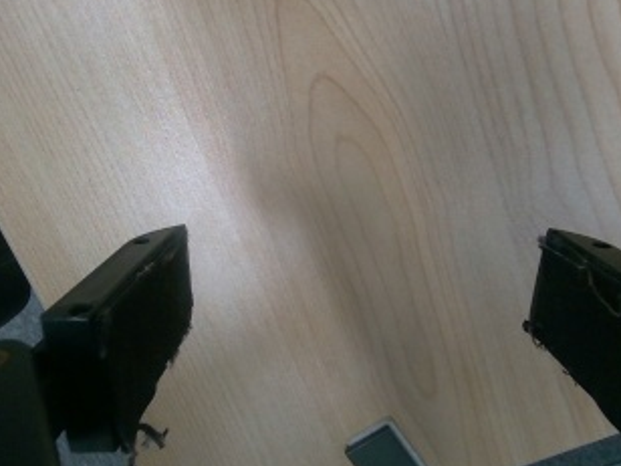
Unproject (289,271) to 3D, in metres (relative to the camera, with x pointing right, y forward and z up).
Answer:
(-0.008, 0.161, -0.014)

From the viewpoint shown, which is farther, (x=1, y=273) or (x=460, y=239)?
(x=1, y=273)

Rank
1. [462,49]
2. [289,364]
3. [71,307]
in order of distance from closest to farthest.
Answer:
[71,307]
[462,49]
[289,364]

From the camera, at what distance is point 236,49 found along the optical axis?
14.5 cm

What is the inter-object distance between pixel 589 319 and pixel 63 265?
0.16m

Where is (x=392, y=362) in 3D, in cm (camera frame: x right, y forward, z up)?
(3.1, 16.8, -4.9)

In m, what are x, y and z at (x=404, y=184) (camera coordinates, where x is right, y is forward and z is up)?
(0.033, 0.154, 0.017)

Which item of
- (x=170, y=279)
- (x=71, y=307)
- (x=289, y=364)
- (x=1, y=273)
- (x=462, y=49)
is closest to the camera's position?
(x=71, y=307)

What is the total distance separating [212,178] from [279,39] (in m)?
0.05

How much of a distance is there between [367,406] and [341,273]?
55 mm

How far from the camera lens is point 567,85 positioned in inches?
5.77

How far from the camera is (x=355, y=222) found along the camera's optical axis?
0.515 ft

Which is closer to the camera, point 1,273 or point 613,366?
point 613,366

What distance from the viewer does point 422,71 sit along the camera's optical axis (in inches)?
5.75

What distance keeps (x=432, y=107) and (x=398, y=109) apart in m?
0.01

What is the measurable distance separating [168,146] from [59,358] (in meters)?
0.10

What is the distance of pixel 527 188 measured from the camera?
0.15 metres

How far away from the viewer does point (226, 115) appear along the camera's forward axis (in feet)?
0.49

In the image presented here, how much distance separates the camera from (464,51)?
5.70 inches

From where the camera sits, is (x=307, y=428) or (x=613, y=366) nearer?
(x=613, y=366)

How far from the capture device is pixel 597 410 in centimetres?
17.2

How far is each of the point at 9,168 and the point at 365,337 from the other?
141 millimetres

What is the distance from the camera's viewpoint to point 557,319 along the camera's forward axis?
0.289 ft
